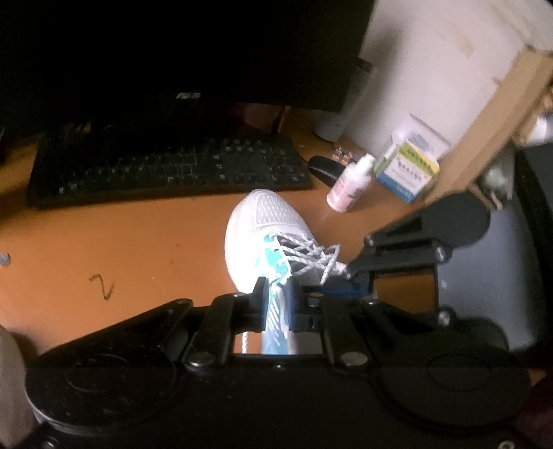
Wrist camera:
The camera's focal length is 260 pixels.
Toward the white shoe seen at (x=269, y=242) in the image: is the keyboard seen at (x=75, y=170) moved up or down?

down

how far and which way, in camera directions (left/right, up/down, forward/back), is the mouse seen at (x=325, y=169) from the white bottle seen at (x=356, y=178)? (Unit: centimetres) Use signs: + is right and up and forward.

(-3.3, +3.0, +7.8)

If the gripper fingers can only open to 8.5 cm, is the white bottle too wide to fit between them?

No

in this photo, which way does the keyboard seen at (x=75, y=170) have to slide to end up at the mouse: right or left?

right

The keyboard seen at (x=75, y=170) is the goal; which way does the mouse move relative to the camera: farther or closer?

closer

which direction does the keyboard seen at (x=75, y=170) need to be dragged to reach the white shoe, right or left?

right

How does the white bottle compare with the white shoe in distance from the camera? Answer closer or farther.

farther

